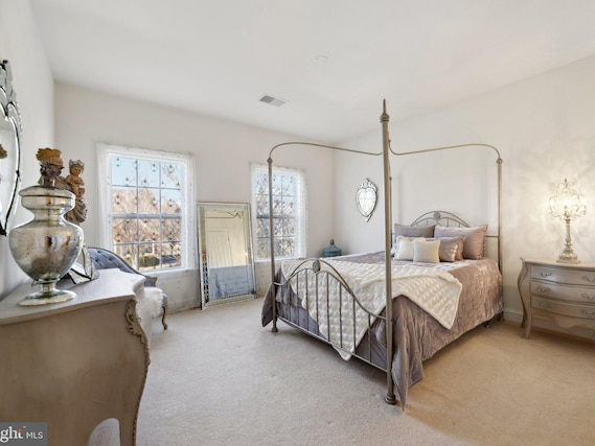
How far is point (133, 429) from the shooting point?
1.18 meters

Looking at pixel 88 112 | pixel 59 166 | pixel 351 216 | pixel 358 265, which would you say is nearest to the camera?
pixel 59 166

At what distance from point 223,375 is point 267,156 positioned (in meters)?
3.31

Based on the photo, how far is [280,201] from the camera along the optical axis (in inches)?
189

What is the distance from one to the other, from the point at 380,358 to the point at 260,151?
11.6 ft

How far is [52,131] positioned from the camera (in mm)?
2879

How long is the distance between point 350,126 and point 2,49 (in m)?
3.90

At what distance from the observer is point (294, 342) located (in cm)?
261

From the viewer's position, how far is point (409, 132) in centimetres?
402

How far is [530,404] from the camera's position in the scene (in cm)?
162

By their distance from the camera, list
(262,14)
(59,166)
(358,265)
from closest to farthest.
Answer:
(59,166), (262,14), (358,265)

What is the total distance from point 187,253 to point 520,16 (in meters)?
4.24

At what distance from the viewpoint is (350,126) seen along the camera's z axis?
174 inches

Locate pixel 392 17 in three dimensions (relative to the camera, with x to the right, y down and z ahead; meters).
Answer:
(0.73, -1.58, 2.04)

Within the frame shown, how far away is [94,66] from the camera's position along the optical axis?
277cm

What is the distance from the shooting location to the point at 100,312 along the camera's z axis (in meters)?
1.09

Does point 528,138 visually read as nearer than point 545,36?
No

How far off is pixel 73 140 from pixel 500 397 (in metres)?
4.57

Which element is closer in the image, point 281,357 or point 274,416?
point 274,416

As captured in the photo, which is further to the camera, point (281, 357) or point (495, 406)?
point (281, 357)

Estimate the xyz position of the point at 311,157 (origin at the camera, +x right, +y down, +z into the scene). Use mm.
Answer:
(264, -1233, 5040)

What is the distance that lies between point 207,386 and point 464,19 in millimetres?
3355

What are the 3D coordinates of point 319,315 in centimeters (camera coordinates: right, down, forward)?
(20, 81, 235)
